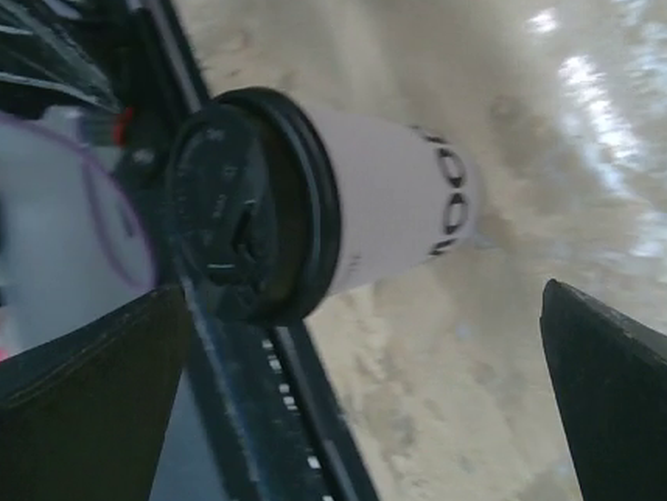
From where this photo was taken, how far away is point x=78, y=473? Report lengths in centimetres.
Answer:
9.8 centimetres.
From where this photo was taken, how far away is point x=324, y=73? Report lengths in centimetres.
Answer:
35.4 centimetres.
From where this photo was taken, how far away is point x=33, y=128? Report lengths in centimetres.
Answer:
69.5 centimetres.
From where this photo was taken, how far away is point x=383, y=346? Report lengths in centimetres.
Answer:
34.2 centimetres.
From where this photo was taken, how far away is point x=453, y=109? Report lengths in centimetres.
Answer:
29.1 centimetres.
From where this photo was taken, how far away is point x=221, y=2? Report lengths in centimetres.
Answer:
42.3 centimetres.
